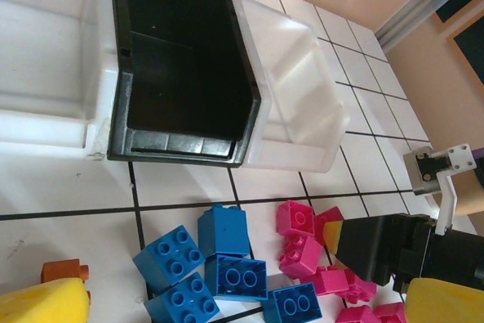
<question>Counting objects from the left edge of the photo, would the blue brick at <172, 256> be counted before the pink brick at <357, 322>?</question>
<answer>yes</answer>
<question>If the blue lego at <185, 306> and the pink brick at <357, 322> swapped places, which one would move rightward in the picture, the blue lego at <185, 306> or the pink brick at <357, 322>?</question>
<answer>the blue lego</answer>
